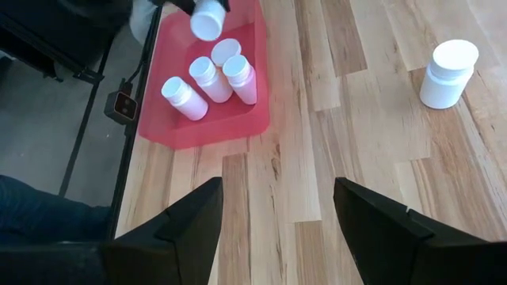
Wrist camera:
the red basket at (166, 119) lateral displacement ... Left 6.6 inches
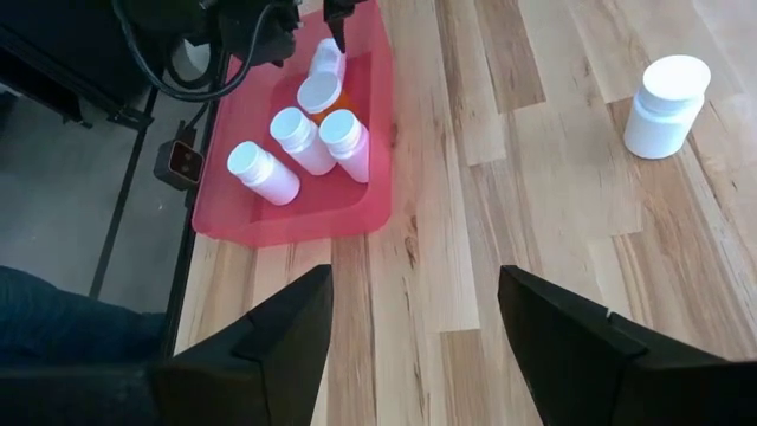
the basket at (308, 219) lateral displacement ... Left 3.1 inches
